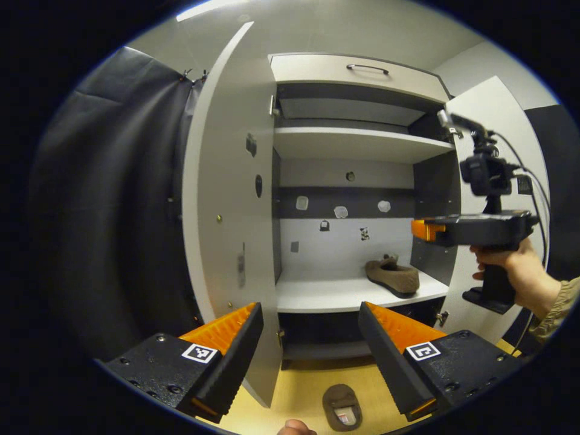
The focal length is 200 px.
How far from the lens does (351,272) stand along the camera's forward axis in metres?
0.614

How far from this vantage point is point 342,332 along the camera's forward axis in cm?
51.9

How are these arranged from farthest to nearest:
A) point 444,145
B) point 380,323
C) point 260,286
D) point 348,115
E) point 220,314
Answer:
point 348,115
point 444,145
point 260,286
point 220,314
point 380,323

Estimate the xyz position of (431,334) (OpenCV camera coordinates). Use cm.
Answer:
(7.9, 7.7, 6.8)

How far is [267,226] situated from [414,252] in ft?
1.912

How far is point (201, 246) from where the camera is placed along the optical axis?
0.141 metres

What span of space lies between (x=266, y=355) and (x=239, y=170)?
0.356 meters

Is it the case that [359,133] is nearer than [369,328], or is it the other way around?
[369,328]

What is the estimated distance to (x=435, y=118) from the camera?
15.84 inches

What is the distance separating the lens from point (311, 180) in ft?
2.146

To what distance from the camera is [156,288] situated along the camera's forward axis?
0.552 m

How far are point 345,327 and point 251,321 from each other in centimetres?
59.7

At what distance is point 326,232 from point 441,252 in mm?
397

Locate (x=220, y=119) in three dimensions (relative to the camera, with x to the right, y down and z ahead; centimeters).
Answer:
(-7.0, -10.6, 15.7)

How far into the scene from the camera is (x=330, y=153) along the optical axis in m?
0.560

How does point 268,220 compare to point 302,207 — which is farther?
point 302,207

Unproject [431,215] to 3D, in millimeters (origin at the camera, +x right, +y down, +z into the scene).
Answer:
(457, -10, 508)

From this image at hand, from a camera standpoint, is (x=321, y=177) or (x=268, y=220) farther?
(x=321, y=177)

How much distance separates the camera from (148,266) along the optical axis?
0.538 metres

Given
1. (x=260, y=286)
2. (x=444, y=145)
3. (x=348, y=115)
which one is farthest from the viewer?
(x=348, y=115)

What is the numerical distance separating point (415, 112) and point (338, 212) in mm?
499

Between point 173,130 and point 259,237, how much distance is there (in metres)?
0.702

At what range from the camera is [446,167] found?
0.408 m
